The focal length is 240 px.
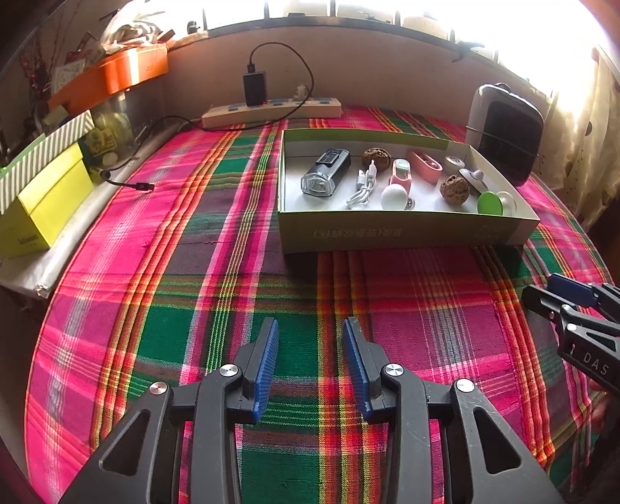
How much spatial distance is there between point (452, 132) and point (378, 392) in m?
0.526

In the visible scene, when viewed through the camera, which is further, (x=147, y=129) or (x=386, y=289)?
(x=147, y=129)

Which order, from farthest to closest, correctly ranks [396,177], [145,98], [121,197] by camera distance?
[145,98], [121,197], [396,177]

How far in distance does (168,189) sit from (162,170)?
64 mm

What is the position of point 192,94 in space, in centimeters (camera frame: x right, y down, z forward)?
(-26.5, -36.1, 41.1)

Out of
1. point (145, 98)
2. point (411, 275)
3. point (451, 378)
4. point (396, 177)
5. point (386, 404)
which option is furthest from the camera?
point (145, 98)

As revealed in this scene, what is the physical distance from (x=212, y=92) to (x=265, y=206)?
1.396 feet

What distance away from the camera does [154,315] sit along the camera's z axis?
0.130 metres

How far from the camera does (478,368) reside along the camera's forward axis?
4.08 inches

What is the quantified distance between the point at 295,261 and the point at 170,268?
0.309 ft

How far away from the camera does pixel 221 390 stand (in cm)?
6.4

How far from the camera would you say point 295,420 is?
93 millimetres

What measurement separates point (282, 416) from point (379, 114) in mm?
515

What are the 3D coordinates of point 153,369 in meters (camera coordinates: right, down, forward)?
(-0.092, 0.067, 0.105)

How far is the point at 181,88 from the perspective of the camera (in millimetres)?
392

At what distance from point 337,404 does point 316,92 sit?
21.48 inches

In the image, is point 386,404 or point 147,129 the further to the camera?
point 147,129

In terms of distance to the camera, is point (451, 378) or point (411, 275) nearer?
point (451, 378)

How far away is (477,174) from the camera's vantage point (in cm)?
20.5

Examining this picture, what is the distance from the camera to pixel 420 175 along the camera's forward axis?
23.5 cm

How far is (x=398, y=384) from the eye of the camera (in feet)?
0.220

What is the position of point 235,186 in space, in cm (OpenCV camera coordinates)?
(-7.4, -6.6, 22.4)

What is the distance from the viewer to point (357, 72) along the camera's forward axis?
405 millimetres
